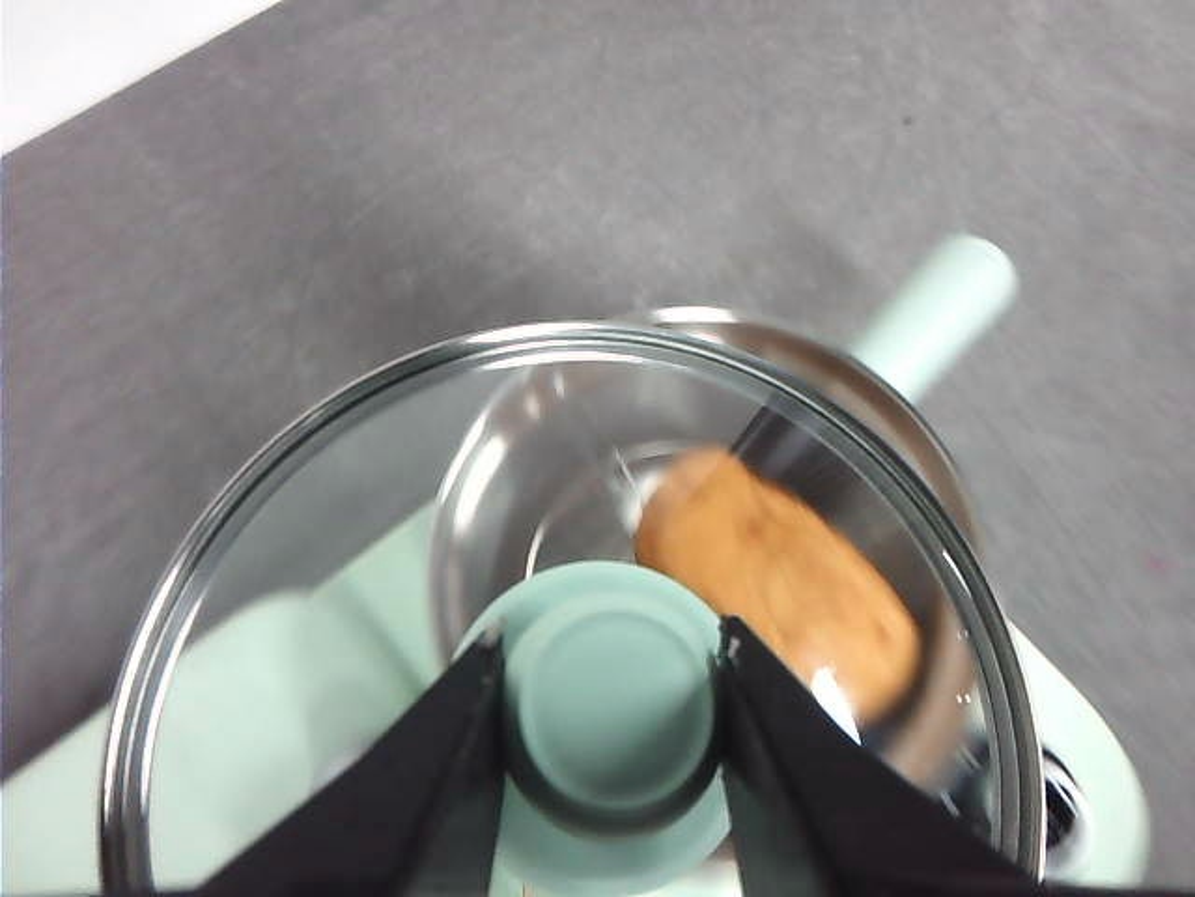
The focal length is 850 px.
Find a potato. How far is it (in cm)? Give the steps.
Pixel: (781, 583)
Endpoints: (655, 480), (913, 681)
Apparent span = sqrt((913 - 655)^2 + (681 - 480)^2) = 327 px
Real span: about 6.5 cm
Depth = focal length * real span / apparent span = 850 * 6.5 / 327 = 16.9 cm
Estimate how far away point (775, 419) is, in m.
0.172
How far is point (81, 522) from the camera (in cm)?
37.7
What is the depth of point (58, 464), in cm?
38.7
